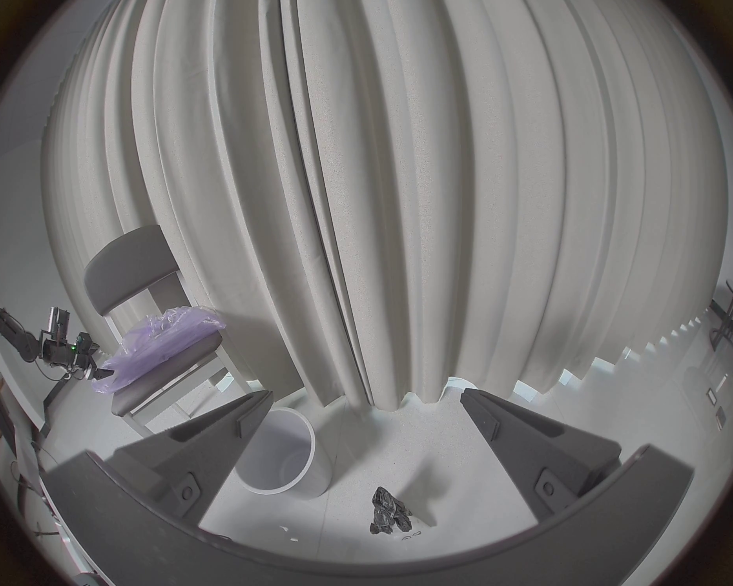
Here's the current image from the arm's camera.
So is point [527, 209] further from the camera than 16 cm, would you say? yes
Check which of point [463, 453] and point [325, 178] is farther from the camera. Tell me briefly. The farther one is point [463, 453].
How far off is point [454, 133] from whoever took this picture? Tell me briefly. Close to 29.8 cm.
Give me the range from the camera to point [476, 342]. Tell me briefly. About 57.0 cm.
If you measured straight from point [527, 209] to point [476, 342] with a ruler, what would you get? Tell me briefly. Best guess: 40.1 cm.
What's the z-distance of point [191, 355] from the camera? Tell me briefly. Depth: 39.8 cm.
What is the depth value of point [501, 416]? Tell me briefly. Maybe 6.2 cm.
